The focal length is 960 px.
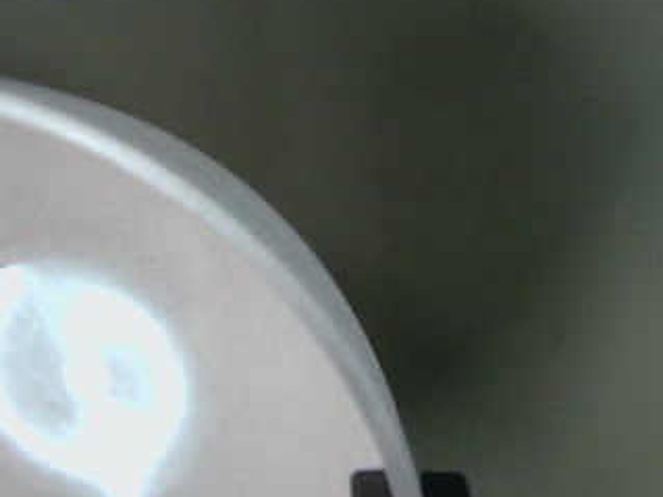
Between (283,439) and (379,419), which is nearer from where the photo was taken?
(379,419)

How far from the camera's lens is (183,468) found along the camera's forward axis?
0.683 ft

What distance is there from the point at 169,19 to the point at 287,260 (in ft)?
0.183

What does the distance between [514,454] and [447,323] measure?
3.6 cm

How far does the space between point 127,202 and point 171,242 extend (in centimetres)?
1.2

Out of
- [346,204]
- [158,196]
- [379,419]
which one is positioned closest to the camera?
[379,419]

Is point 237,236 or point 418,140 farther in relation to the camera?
point 418,140

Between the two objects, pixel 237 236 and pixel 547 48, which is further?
pixel 547 48

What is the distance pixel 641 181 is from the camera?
0.192m

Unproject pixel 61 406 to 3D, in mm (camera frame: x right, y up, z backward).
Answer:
(-57, -33, -208)

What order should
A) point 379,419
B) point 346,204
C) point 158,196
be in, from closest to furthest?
point 379,419, point 158,196, point 346,204

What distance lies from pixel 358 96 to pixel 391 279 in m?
0.039

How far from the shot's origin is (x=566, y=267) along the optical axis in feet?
0.653

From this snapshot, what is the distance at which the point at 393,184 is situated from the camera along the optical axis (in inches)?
7.55

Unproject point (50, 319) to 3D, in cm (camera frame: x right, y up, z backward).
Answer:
(-5.7, -1.4, -19.9)

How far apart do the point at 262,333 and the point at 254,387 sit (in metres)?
0.014

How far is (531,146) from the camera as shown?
189 mm

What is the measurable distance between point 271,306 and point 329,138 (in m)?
0.035

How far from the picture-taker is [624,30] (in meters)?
0.180

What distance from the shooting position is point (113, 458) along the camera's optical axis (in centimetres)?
21.1

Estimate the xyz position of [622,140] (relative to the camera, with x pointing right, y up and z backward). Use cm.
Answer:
(5.8, 2.1, -18.9)

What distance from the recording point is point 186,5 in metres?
0.178

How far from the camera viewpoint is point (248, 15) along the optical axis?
0.586 feet
